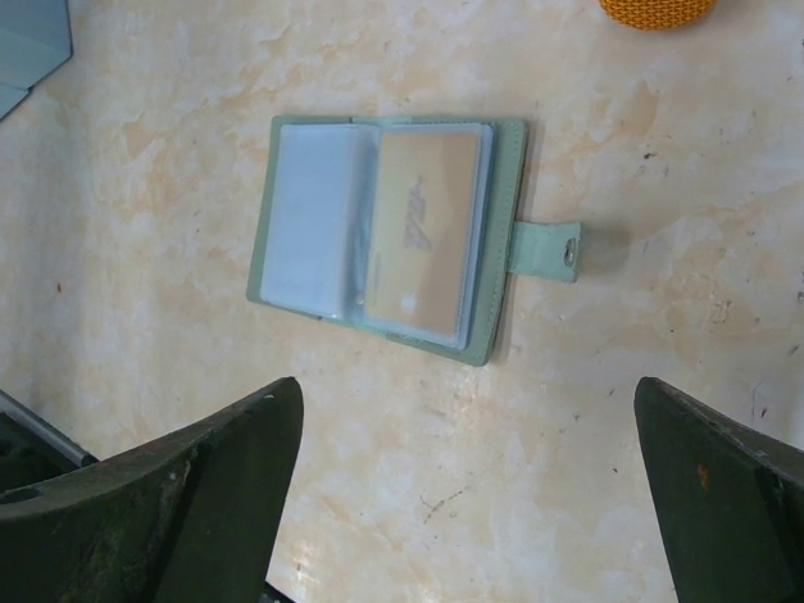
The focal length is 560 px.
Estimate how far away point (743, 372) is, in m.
0.193
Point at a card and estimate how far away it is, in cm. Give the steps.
Position in the image: (428, 159)
Endpoints: (412, 325), (431, 130)
Apparent span = √((431 − 412)² + (325 − 130)²) = 196 px
True span ≈ 8.7 cm
Distance = focal length × true span ÷ apparent span = 560 × 8.7 ÷ 196 = 24.9 cm
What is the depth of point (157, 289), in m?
0.373
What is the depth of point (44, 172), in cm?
45.3
